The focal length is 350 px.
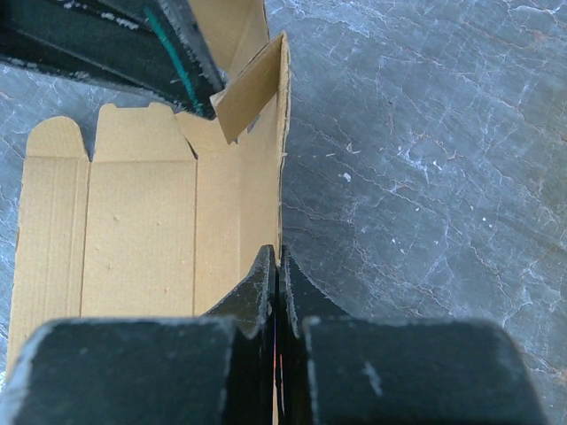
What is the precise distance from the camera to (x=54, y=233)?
0.277m

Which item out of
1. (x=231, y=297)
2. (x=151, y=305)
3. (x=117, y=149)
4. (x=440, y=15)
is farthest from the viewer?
(x=440, y=15)

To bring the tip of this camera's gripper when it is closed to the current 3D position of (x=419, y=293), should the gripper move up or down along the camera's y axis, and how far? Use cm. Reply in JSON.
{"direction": "down", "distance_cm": 4.6}

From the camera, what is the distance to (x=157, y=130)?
0.286 meters

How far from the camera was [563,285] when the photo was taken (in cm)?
27.4

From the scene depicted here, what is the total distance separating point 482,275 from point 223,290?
0.677 feet

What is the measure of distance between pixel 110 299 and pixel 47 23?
0.214 metres

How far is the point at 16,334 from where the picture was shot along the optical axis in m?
0.266

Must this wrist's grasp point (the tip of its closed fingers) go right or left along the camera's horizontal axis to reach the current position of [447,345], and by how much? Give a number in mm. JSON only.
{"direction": "right", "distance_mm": 18}

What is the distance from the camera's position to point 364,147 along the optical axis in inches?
11.44

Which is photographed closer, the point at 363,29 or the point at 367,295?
the point at 367,295

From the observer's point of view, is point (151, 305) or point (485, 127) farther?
point (485, 127)

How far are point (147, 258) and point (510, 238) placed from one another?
0.961ft

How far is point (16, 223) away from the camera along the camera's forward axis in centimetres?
28.4

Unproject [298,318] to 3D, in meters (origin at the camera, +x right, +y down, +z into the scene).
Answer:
(0.004, 0.023, 0.076)

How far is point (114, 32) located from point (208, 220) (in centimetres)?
17.8

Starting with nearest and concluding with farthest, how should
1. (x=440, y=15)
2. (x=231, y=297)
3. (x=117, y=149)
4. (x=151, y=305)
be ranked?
(x=231, y=297) < (x=151, y=305) < (x=117, y=149) < (x=440, y=15)

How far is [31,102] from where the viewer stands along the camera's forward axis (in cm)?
29.8

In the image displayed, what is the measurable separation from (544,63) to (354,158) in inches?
7.47

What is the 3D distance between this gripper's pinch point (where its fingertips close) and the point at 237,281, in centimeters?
12.8

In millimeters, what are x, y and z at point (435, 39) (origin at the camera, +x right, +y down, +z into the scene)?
(136, -154, 304)

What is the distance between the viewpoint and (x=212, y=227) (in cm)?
27.4

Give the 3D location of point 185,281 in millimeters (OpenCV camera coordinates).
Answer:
(-75, 53, 269)

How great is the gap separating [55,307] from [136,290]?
0.214ft

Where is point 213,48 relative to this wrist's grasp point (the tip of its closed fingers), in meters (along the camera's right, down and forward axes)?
(-0.035, -0.108, 0.039)

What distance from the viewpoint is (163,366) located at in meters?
0.031
